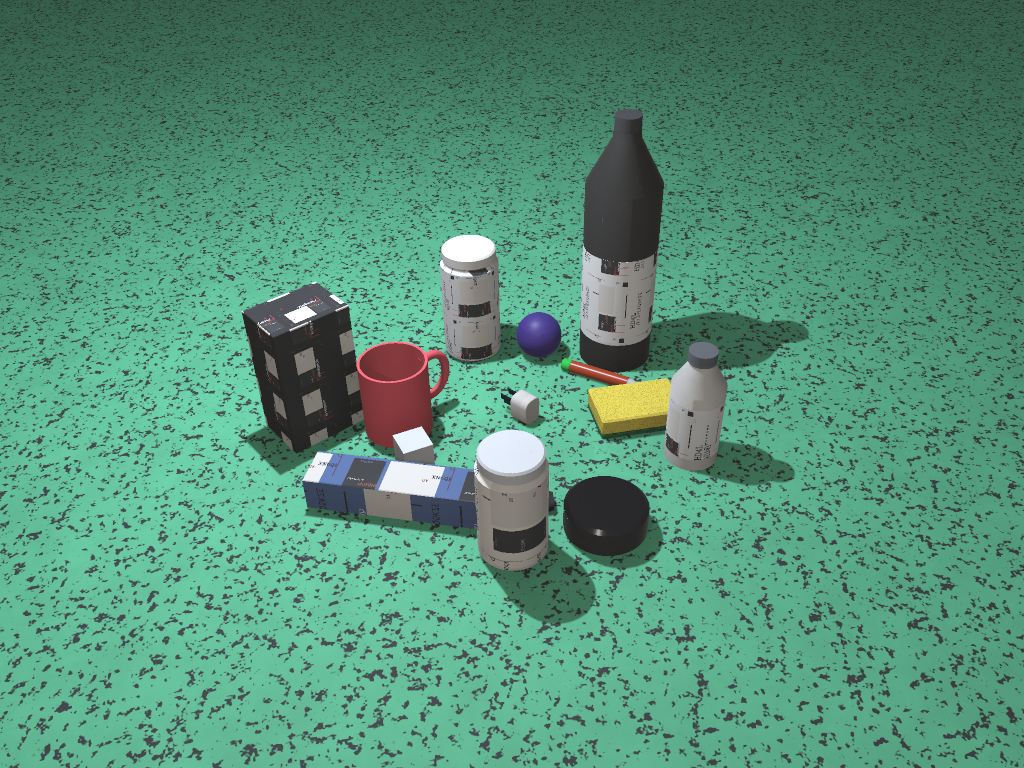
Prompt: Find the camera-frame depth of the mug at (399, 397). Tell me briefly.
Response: That's 101.1 centimetres.

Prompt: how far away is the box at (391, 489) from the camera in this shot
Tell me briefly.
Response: Its depth is about 94.3 centimetres.

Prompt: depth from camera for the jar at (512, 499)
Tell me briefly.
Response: Estimated at 84.2 centimetres.

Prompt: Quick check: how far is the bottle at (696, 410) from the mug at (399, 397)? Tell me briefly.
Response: 31.4 centimetres or so.

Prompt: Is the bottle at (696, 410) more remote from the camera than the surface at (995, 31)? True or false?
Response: false

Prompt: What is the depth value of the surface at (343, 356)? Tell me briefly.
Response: Depth: 102.8 centimetres.

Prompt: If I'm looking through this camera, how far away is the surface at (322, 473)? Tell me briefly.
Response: 96.4 centimetres.

